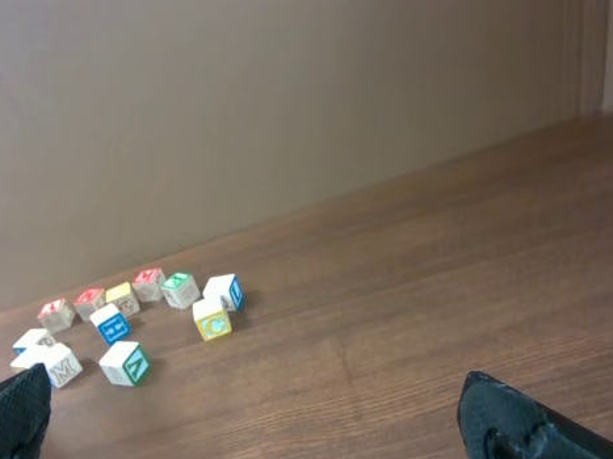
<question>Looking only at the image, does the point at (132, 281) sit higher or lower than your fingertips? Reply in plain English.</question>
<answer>In the image, the point at (132, 281) appears higher than the fingertips.</answer>
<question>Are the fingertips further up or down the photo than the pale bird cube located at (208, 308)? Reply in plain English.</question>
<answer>The fingertips are further down in the photo.</answer>
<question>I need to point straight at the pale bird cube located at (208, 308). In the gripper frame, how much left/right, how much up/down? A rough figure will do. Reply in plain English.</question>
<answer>It's 5 centimetres to the left and 17 centimetres down.</answer>
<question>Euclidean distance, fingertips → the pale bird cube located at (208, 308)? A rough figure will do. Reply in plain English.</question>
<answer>Distance is 34 centimetres.</answer>
